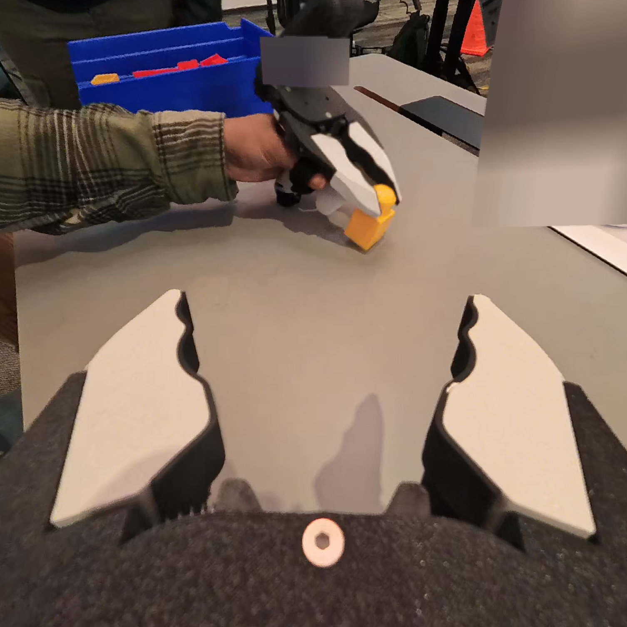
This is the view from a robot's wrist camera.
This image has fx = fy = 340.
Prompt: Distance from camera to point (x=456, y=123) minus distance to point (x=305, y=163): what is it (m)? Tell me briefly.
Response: Point (x=456, y=123) sits deeper in the scene than point (x=305, y=163), by 0.230 m.

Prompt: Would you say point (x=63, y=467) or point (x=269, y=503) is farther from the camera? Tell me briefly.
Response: Between point (x=63, y=467) and point (x=269, y=503), the more distant from the lens is point (x=269, y=503).

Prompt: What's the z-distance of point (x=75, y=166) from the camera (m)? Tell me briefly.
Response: The z-distance from the camera to point (x=75, y=166) is 0.305 m.

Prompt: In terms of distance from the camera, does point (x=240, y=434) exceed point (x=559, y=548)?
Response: Yes.

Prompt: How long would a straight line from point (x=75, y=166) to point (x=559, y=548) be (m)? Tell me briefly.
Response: Going straight from point (x=75, y=166) to point (x=559, y=548) covers 0.393 m.

